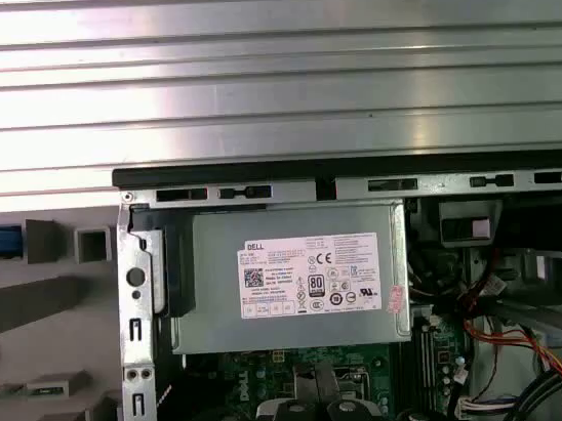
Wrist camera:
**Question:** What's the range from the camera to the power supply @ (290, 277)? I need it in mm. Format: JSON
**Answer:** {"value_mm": 221}

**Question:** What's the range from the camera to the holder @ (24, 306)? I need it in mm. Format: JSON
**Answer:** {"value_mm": 297}

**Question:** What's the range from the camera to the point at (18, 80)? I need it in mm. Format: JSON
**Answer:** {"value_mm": 389}

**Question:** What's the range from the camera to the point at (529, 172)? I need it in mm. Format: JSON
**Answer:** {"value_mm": 215}

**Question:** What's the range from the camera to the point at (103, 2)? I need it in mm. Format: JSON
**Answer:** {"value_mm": 393}

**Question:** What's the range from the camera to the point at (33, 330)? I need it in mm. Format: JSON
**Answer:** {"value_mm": 369}

